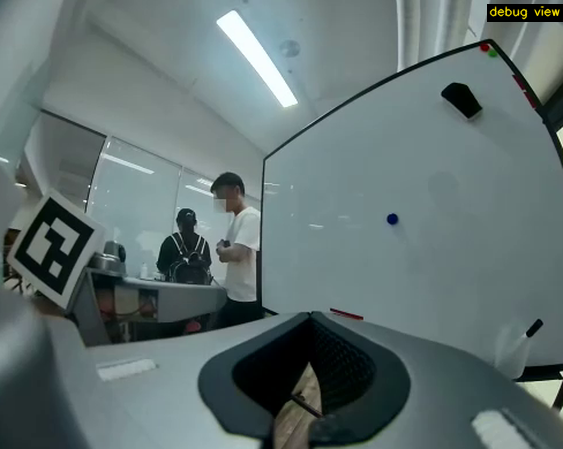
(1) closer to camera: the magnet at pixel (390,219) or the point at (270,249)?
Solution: magnet at pixel (390,219)
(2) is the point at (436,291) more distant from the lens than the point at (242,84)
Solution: no
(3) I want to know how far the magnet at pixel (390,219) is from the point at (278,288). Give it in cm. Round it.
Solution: 60
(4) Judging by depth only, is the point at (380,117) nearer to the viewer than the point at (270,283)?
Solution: yes
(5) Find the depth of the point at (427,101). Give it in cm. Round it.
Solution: 34
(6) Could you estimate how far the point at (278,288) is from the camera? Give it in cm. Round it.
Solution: 82
